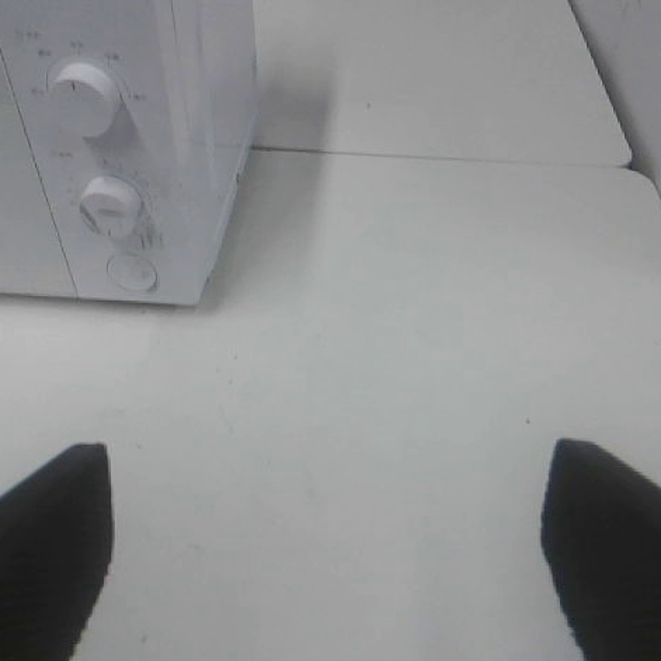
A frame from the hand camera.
(1) With pixel x growing to the right, is the gripper's x-coordinate larger or smaller than the round knob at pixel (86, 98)'s in the camera image?
Solution: larger
(2) If I poke the round knob on its right side, will it slide toward the centre of the photo?
Solution: no
